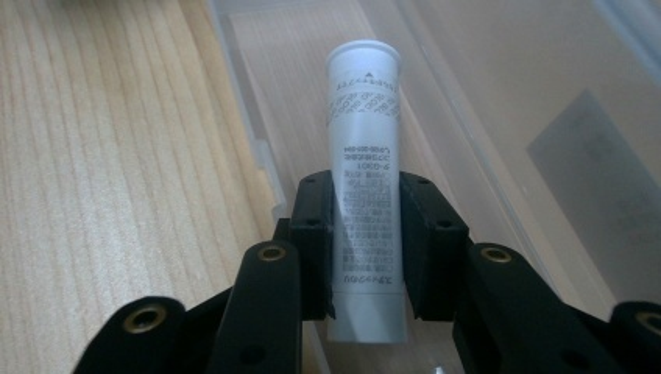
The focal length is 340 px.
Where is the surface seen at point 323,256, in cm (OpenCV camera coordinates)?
(-0.1, 1.6, 7.6)

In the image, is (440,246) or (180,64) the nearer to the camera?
(440,246)

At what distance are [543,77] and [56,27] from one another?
0.210 meters

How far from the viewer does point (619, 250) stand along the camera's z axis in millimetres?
132

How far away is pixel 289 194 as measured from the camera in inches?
4.68

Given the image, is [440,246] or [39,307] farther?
[39,307]

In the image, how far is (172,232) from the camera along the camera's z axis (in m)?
0.108

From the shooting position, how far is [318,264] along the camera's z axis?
0.251 ft

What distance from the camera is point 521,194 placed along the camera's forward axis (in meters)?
0.134

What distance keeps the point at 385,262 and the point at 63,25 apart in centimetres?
14.9

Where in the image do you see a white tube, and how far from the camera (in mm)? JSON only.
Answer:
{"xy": [364, 100], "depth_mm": 97}

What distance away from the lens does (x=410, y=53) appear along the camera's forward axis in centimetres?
15.4

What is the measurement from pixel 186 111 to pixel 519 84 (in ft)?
0.481

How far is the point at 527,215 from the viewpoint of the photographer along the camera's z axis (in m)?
0.131

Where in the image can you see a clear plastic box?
[499, 94]

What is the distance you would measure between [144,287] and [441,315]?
85 mm

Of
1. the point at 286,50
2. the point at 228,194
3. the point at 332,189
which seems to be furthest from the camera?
the point at 286,50

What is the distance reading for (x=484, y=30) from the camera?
6.59 inches

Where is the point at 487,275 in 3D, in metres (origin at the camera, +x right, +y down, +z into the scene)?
(0.030, 0.017, 0.064)
